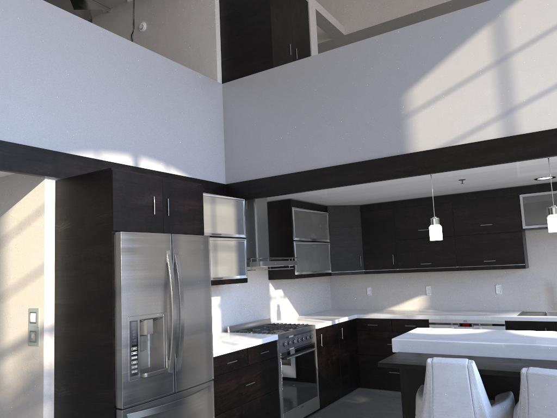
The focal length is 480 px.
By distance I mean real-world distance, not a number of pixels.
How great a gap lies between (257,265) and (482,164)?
2.19m

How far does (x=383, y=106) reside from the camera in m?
4.19

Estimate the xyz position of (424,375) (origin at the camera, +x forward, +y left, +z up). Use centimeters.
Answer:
(328, -99, -108)

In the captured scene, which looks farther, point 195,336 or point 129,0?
point 129,0

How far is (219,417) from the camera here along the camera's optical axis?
3.68 metres

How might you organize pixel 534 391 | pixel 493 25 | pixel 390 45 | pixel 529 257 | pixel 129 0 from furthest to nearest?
pixel 129 0, pixel 529 257, pixel 390 45, pixel 493 25, pixel 534 391

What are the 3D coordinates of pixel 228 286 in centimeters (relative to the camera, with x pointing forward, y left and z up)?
(498, 52, -72)

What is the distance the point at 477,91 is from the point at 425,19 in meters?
2.94

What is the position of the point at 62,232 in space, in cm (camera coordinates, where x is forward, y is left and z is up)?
(336, 150, -11)

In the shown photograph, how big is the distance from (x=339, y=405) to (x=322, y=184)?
8.06 feet

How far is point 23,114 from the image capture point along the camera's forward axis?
3.29 metres

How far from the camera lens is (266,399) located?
421cm

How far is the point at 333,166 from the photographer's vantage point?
4378 millimetres

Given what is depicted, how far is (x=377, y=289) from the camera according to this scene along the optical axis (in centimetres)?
652

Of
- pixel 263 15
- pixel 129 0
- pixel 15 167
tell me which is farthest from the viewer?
pixel 129 0

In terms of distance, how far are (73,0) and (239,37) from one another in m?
2.41

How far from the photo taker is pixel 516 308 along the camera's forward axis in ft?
18.4

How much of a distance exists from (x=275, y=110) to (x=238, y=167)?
2.28 ft

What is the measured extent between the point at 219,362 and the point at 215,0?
3849mm

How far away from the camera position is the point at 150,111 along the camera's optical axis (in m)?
4.28

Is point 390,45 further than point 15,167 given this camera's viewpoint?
Yes

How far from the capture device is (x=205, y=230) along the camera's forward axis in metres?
4.22

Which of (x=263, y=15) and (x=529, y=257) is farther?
(x=529, y=257)
